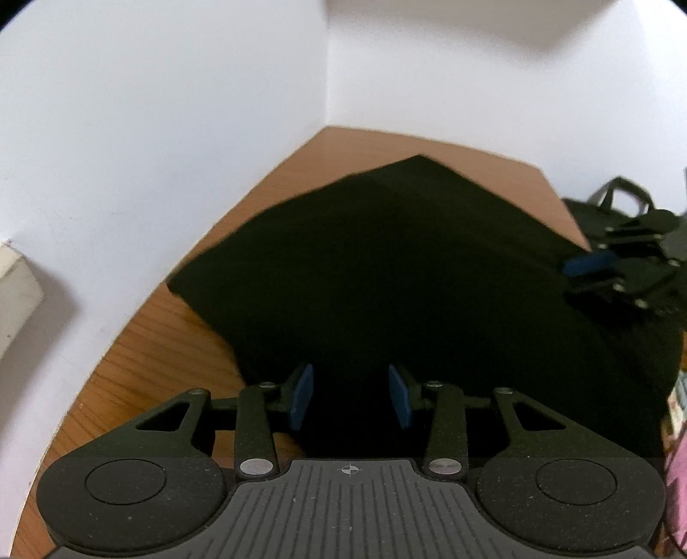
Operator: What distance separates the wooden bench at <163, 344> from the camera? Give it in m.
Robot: ~0.202 meters
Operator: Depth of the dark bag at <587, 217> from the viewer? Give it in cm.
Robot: ~52.0 centimeters
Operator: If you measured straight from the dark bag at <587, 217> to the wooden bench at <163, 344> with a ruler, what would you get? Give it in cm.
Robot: ~72.3 centimeters
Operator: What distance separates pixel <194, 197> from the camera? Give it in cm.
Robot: ~25.9 centimeters
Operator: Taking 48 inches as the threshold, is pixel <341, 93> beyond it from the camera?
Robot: no
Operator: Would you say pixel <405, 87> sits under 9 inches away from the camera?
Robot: no
